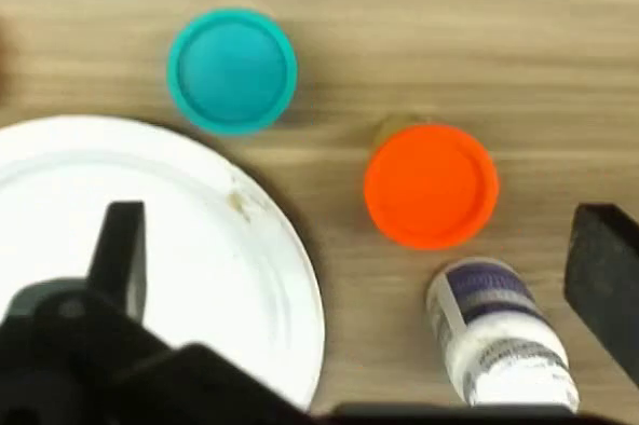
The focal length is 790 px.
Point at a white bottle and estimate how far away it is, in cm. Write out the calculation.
Pixel: (497, 339)
Edge pixels: (443, 361), (549, 325)
Size in pixels = √((549 − 443)² + (361 − 325)²) = 112 px
Physical size ≈ 4.3 cm
Depth = focal length × physical size ÷ size in pixels = 790 × 4.3 ÷ 112 = 30.3 cm
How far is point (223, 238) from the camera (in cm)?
37.7
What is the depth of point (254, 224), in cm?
36.1
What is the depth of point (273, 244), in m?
0.36
